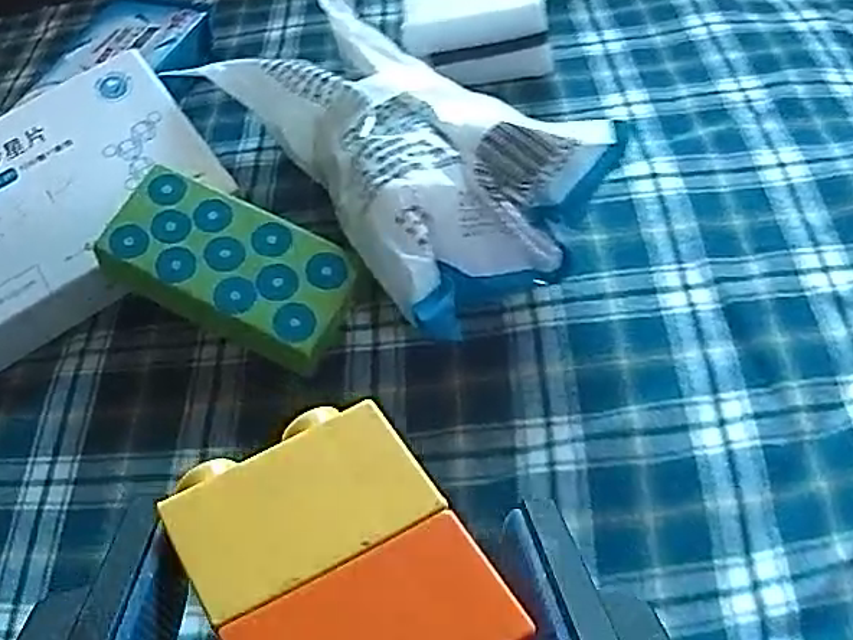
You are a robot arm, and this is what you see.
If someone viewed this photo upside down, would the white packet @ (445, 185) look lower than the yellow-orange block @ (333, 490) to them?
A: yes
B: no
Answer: A: yes
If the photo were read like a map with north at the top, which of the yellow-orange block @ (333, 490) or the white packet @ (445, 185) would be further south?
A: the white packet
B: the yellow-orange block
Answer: B: the yellow-orange block
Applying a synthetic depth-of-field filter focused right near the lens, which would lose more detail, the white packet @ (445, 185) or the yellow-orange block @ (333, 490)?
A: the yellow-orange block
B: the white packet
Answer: B: the white packet
